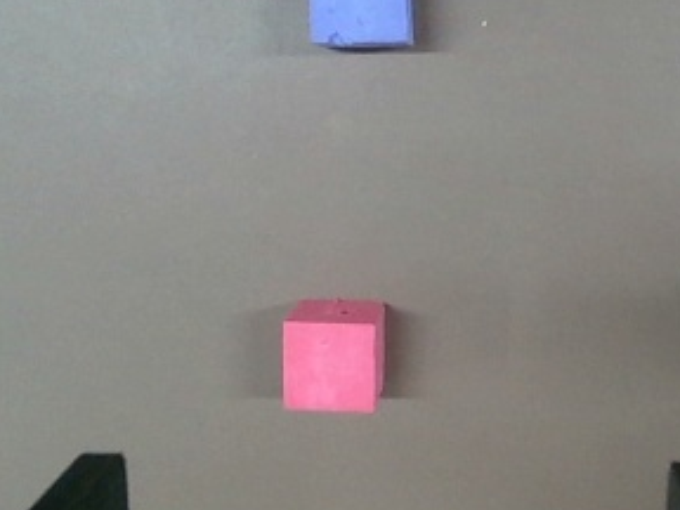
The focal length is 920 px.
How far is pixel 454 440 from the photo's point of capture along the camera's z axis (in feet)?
2.182

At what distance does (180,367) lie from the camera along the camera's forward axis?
0.683 meters

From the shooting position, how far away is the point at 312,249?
65.4 cm

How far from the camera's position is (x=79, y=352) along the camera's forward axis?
0.692 metres

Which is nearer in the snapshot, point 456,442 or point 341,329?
point 341,329

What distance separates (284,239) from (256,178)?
4.7 centimetres

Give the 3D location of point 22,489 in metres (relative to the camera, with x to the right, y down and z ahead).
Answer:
(-0.228, 0.169, 0.717)

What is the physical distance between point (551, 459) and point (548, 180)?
0.658 ft

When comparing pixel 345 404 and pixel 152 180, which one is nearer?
pixel 345 404

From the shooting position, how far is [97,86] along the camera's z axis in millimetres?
653

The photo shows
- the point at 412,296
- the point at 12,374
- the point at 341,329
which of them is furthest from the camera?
the point at 12,374

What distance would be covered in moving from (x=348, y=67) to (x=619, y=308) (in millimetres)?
253

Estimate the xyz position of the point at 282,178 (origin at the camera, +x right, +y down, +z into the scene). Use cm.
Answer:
(-3.9, -5.4, 64.7)

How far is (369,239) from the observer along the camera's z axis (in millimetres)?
647

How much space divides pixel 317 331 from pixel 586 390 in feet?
0.651

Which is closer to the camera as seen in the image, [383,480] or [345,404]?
[345,404]

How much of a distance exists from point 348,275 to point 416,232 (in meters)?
0.057

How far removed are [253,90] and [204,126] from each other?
0.141 feet

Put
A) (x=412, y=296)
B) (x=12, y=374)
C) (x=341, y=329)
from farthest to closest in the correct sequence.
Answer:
(x=12, y=374) > (x=412, y=296) > (x=341, y=329)

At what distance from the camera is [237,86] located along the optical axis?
2.099 ft

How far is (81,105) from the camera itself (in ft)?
2.157

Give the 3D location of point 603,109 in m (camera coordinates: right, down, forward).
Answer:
(0.180, -0.099, 0.607)

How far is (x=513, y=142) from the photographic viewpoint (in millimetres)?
620
